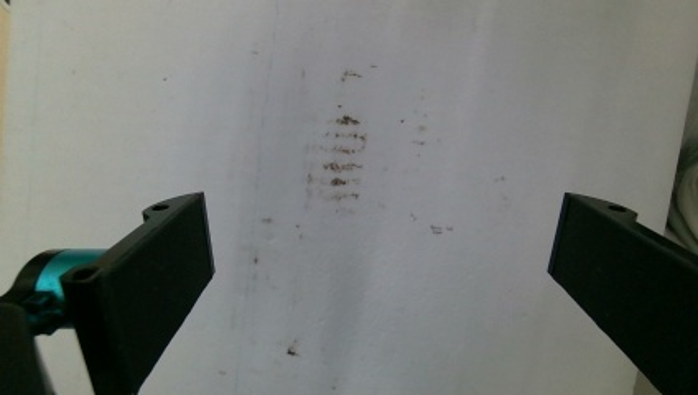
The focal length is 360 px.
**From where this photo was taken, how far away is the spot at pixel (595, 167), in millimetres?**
257 millimetres.

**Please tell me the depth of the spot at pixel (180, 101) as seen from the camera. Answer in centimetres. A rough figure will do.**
27 centimetres.

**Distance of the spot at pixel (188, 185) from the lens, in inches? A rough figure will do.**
11 inches.

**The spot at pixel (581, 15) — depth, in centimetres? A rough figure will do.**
25 centimetres.

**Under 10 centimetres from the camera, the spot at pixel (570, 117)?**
No.

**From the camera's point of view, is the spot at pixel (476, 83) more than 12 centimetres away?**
Yes.

